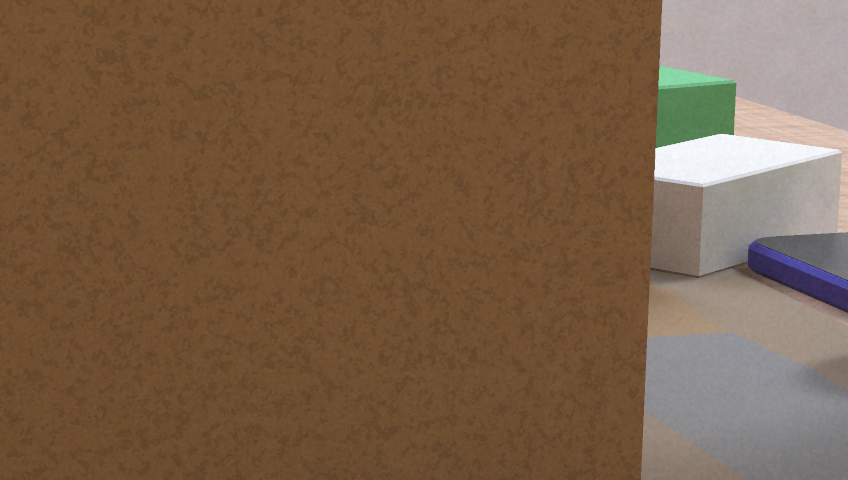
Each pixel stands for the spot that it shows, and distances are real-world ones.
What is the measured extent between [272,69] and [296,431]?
0.189ft

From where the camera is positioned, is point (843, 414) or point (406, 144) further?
point (843, 414)

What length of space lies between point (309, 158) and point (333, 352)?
31 mm

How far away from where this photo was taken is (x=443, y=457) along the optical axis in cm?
41.3

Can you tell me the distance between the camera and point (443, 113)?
402 mm

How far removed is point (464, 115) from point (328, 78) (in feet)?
0.075

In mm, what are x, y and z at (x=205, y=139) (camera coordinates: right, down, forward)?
(-33, -15, 392)

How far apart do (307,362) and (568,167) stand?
52mm

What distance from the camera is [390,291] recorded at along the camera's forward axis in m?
0.405

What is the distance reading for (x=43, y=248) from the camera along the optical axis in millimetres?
389

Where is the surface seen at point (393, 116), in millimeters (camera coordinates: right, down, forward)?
(-5, -19, 399)

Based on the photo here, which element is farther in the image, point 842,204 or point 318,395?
point 842,204

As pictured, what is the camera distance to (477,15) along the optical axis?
400mm

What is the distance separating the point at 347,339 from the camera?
0.405 meters

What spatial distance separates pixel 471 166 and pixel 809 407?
0.191 meters

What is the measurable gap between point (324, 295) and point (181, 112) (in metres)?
0.037

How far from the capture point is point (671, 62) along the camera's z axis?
11.827ft

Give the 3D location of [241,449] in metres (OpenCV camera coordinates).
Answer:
(-0.029, 0.033, 0.404)

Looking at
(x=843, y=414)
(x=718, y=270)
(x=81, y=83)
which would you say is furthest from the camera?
(x=718, y=270)

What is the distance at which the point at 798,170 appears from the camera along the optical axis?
0.735 meters

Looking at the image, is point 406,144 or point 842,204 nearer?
point 406,144

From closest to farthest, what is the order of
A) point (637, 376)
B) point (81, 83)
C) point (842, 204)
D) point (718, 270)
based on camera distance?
point (81, 83) < point (637, 376) < point (718, 270) < point (842, 204)

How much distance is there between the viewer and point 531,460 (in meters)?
0.418
